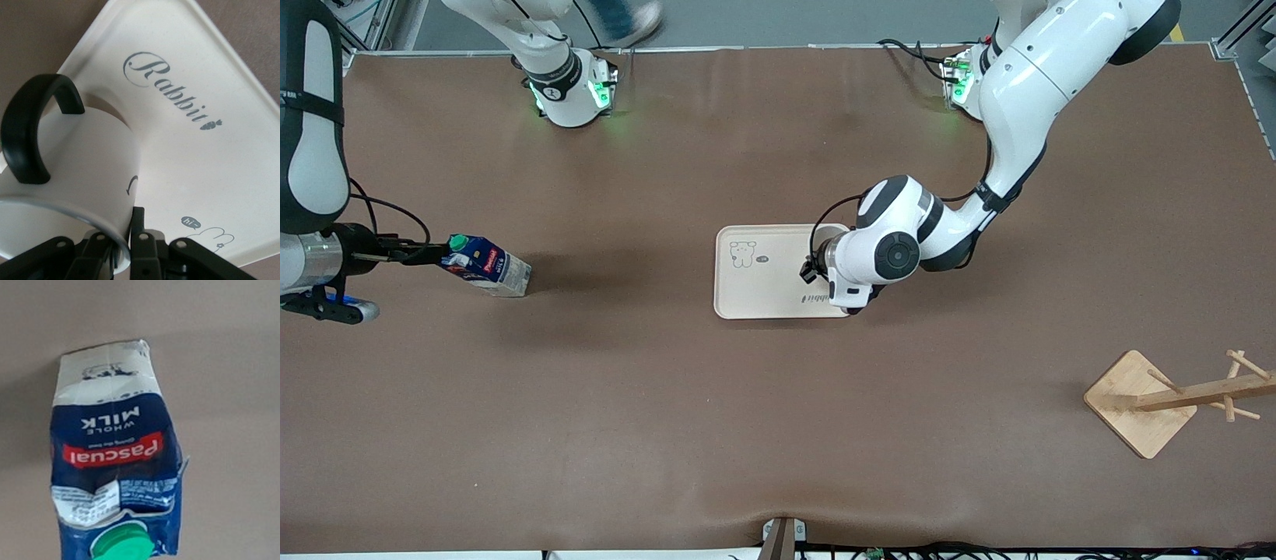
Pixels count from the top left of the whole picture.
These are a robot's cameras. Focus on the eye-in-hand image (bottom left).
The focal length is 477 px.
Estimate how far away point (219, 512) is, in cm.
49.8
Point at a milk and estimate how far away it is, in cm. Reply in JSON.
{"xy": [116, 472], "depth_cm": 23.7}
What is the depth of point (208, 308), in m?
0.379
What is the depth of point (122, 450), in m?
0.254
